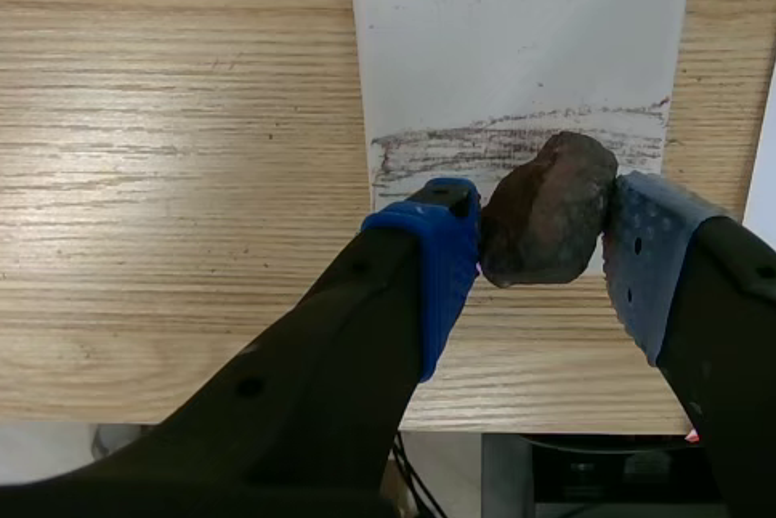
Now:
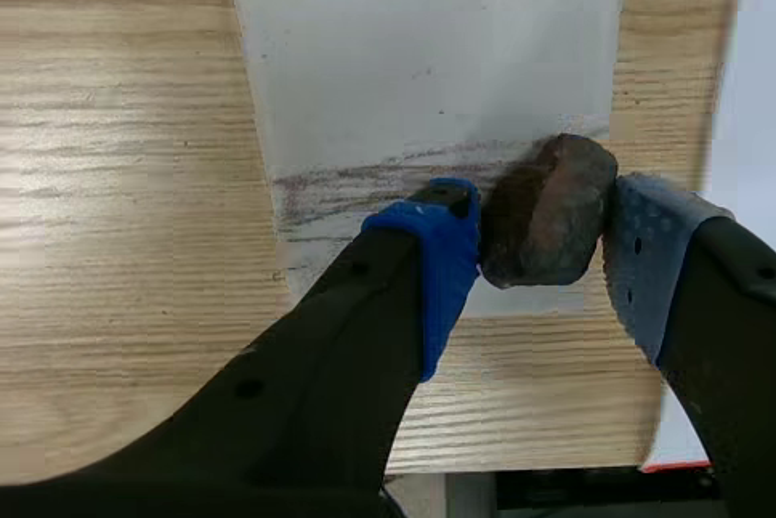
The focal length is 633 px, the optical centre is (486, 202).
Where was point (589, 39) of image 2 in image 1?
[658, 17]
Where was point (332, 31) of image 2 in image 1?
[433, 6]
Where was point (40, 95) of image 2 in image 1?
[172, 62]
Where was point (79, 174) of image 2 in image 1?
[198, 133]
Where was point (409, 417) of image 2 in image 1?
[472, 376]
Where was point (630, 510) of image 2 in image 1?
[667, 509]
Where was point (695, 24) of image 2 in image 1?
[752, 9]
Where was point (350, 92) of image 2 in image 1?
[444, 61]
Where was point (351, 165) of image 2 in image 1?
[441, 128]
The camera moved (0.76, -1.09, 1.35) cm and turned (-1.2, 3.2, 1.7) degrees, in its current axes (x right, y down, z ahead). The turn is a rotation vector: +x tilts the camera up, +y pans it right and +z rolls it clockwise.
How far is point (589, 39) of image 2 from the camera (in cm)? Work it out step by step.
Match in image 1: (658, 17)
Lens distortion: small
Corrected for the turn = (658, 17) rotated by (1.2, -3.2, -1.7) degrees = (616, 1)
Disparity in y = 1 - 39 = -38 px
Pixels from centre = 1 - 202 = -201 px
Depth = (focal length × move down - pixels from centre × move ahead) / disparity = (633 × (-1.09) - (-201) × 1.35) / (-38) = (-689.97 - (-271.35)) / (-38) = -418.62 / (-38) = 11.0 cm
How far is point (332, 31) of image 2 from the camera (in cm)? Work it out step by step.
Match in image 1: (433, 6)
Lens distortion: small
Corrected for the turn = (433, 6) rotated by (1.2, -3.2, -1.7) degrees = (391, -8)
Disparity in x = 391 - 332 = 59 px
Pixels from centre = 391 - 486 = -95 px
Depth = (focal length × move right - pixels from centre × move ahead) / disparity = (633 × 0.76 - (-95) × 1.35) / 59 = (481.08 - (-128.25)) / 59 = 609.33 / 59 = 10.3 cm
